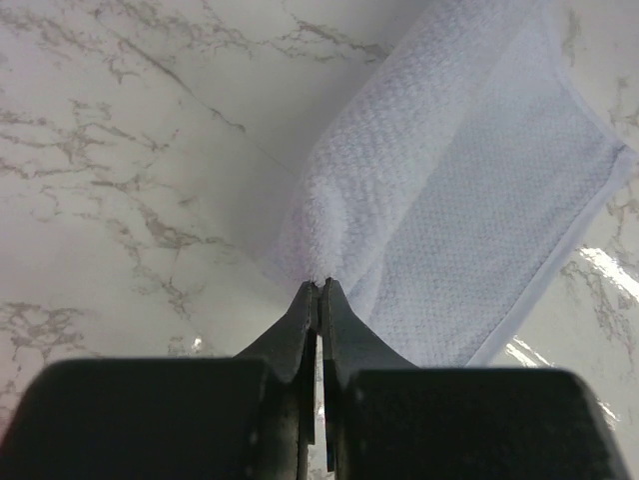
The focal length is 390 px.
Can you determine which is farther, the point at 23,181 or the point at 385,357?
the point at 23,181

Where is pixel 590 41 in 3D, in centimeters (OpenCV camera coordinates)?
(19.2, -14.5, 28.1)

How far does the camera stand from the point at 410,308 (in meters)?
0.245

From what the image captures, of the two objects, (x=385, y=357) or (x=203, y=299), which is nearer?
(x=385, y=357)

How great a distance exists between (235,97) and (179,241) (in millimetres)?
88

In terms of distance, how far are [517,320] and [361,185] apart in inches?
6.92

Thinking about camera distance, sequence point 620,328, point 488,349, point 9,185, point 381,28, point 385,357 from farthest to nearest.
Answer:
point 620,328
point 488,349
point 381,28
point 9,185
point 385,357

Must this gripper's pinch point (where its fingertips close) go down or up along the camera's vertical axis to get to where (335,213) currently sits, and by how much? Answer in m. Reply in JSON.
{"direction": "up", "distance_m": 0.030}

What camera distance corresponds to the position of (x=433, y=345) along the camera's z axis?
24.9 cm

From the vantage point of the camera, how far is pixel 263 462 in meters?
0.041

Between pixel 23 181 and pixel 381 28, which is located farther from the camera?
pixel 381 28

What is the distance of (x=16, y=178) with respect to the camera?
0.198 meters

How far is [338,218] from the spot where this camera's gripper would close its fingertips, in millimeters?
31

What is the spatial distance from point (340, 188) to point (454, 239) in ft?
0.401

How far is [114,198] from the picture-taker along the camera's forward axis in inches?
8.24

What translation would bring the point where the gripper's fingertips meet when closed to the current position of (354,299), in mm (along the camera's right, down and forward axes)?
(19, 16, 84)

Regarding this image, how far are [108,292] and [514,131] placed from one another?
0.271 metres

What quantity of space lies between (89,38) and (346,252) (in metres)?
0.180

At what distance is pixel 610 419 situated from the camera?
0.293 meters

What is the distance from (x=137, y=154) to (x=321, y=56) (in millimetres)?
121

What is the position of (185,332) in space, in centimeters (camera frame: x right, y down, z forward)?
(-7.9, 5.1, 22.0)

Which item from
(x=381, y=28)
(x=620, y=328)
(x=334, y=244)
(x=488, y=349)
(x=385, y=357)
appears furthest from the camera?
(x=620, y=328)

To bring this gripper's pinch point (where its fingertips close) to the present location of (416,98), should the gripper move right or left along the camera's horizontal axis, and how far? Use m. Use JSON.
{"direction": "right", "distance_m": 0.045}

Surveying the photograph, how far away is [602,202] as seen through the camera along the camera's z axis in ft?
0.940

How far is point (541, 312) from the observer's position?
0.276 metres

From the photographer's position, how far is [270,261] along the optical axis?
22.8 cm

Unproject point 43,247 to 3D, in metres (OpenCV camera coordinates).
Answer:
(-0.147, 0.003, 0.202)
